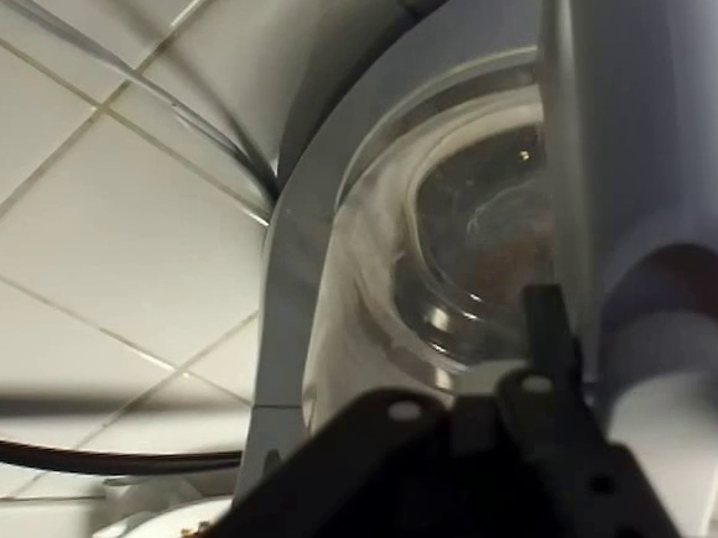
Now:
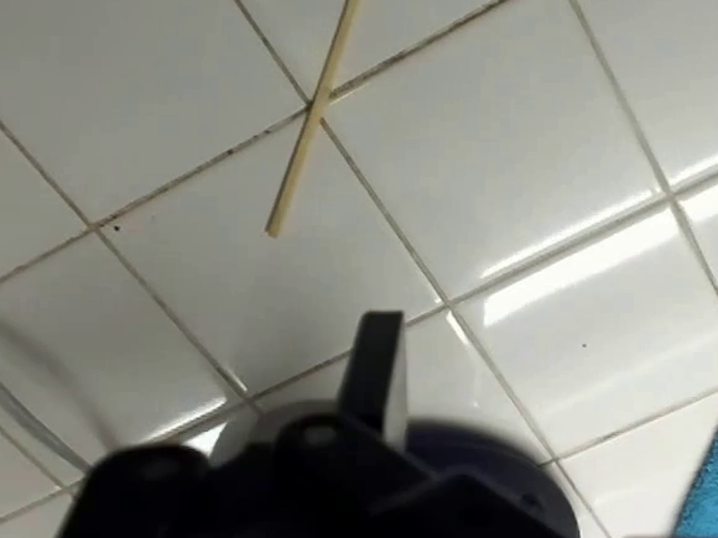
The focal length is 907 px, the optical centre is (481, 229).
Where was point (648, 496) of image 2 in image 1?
out of view
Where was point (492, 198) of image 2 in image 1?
out of view
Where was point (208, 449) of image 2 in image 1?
[269, 6]
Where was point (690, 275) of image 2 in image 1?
out of view
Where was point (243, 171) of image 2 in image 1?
out of view
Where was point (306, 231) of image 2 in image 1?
out of view
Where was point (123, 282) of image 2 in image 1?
out of view
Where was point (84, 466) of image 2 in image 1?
[113, 66]
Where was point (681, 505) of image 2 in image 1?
out of view
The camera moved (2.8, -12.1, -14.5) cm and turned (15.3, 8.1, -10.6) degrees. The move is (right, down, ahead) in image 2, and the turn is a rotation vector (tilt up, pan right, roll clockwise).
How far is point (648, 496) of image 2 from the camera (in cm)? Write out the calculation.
Same point in image 1: out of view, so can't triangulate
Depth ≈ 48.4 cm
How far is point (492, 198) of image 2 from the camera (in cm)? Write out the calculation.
Same point in image 1: out of view, so can't triangulate
Depth ≈ 39.3 cm
